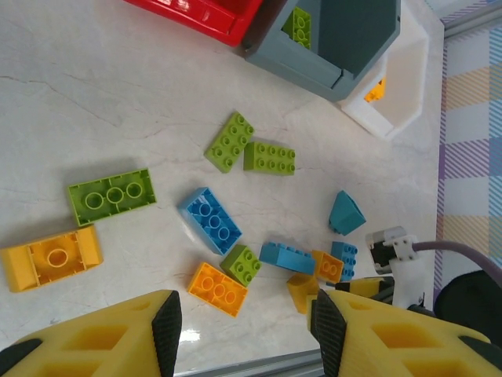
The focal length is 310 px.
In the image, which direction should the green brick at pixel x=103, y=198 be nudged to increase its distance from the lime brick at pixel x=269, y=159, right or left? left
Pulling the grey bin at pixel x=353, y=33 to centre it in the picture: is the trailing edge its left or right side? right
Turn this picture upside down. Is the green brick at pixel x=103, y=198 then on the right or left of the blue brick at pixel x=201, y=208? right
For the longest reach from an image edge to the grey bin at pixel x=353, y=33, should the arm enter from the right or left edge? left
